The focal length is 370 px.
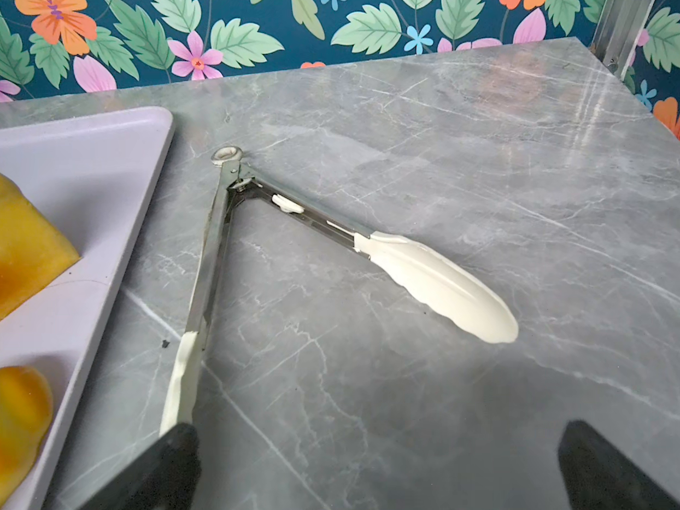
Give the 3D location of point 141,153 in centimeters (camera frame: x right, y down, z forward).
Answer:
(-16.9, -8.4, 33.1)

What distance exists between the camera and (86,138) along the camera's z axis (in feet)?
1.179

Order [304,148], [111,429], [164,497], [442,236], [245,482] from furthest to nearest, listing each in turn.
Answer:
[304,148] → [442,236] → [111,429] → [245,482] → [164,497]

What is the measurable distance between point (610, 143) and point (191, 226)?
32.0 centimetres

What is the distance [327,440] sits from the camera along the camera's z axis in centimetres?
17.4

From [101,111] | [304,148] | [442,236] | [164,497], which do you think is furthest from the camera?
[101,111]

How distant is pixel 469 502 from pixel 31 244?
27.2 cm

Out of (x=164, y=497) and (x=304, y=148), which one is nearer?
(x=164, y=497)

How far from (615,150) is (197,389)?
31.6 centimetres

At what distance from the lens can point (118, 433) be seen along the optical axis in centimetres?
19.3

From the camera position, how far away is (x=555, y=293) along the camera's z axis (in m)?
0.196

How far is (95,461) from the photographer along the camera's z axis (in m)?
0.187

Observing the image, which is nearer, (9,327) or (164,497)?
(164,497)

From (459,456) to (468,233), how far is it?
0.399ft

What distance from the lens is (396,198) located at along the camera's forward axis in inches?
10.19

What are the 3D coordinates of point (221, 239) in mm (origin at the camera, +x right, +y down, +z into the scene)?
(-77, -11, 254)

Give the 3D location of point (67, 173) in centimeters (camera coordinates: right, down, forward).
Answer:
(-22.5, -6.6, 32.8)

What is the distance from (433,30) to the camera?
1.270 ft

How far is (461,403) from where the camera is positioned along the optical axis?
172mm

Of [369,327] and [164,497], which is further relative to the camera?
[369,327]

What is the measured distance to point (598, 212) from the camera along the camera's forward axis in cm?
22.3

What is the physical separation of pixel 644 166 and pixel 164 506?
319mm

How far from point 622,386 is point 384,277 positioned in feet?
0.416
